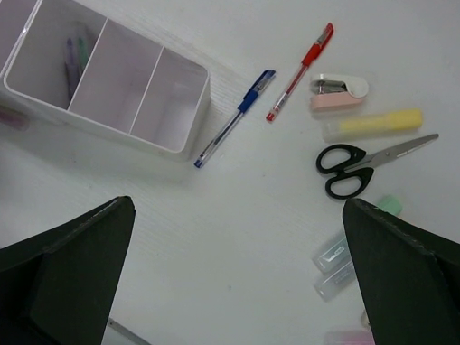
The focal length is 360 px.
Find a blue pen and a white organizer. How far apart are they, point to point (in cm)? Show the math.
Blue pen: at (262, 82), depth ≈ 42.8 cm
White organizer: at (127, 89), depth ≈ 40.4 cm
Gap across the image ≈ 15.5 cm
Depth gap = 42.8 - 40.4 = 2.4 cm
Straight-line distance = sqrt(gap across the image^2 + depth gap^2) = sqrt(15.5^2 + 2.4^2) = 15.7 cm
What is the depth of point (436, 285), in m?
0.078
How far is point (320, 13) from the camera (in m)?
0.452
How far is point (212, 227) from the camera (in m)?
0.400
